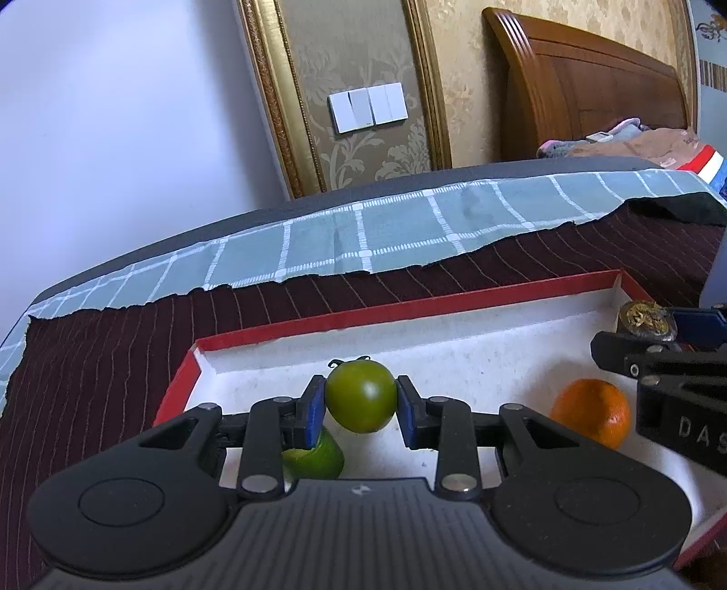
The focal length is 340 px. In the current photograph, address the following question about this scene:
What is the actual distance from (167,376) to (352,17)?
744 millimetres

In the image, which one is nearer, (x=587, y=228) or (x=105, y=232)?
(x=587, y=228)

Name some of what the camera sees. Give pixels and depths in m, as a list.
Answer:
- tray (318, 325): 0.216 m
- tomato (361, 395): 0.132 m

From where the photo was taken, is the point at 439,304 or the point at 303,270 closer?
the point at 439,304

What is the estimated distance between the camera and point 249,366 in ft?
0.747

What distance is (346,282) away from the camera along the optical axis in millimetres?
296

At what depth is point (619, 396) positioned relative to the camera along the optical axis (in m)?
0.128

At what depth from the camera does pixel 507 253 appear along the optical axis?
28.5 cm

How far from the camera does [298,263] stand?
0.352 m

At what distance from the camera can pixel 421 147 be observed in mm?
760

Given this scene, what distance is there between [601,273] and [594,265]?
64 millimetres

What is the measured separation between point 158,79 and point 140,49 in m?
0.097

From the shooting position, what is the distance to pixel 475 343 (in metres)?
0.215

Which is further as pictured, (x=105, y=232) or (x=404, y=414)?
(x=105, y=232)

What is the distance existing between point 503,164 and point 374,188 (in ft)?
0.693

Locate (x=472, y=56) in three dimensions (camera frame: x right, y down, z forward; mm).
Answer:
(305, -668, 710)

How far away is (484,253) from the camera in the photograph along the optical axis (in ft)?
0.945

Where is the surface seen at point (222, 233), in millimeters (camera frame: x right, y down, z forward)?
(-202, -100, 463)
